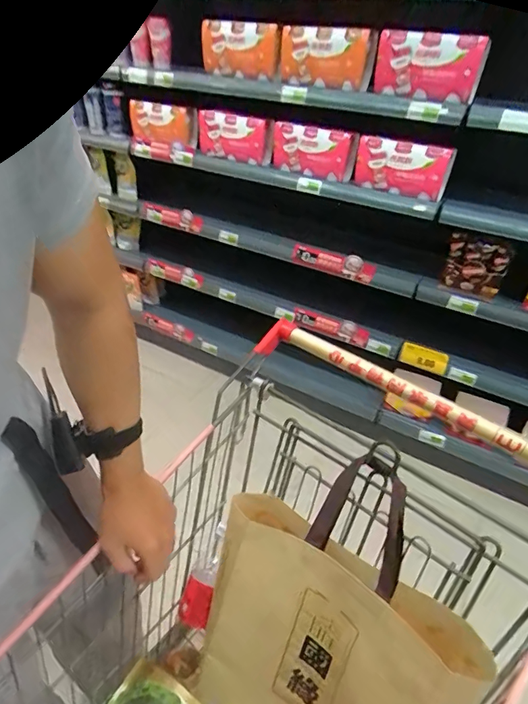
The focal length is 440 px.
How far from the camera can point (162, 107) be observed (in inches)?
60.27

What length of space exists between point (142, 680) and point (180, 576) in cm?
14.6

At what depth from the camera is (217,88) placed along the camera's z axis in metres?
1.421

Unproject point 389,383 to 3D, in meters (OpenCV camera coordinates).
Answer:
(0.179, 0.045, 0.628)

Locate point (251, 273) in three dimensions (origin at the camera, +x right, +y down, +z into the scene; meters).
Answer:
(-0.049, -0.309, 1.728)

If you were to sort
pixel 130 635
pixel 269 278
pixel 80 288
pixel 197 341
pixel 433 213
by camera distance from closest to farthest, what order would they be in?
1. pixel 80 288
2. pixel 130 635
3. pixel 433 213
4. pixel 269 278
5. pixel 197 341

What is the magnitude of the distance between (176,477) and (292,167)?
3.701 ft

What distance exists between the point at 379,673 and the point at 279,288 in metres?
1.298

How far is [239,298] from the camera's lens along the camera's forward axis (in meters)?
1.748

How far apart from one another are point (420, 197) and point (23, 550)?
122.3 centimetres

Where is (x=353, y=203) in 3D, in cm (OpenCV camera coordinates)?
(28.4, -47.2, 139.4)

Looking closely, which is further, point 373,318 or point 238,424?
point 373,318

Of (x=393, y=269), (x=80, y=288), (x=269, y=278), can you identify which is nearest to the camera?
(x=80, y=288)

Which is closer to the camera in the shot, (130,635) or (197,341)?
(130,635)

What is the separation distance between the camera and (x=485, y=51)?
1.019m

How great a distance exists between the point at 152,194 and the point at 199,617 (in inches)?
58.57

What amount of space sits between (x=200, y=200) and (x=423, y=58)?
86.4 cm

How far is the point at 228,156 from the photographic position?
1.506m

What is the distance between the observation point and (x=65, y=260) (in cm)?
41.8

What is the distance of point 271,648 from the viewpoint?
0.614 metres

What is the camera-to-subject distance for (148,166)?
5.476 feet

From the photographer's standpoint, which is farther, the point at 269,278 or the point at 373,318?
the point at 269,278

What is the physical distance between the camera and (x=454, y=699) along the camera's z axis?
44.7 centimetres
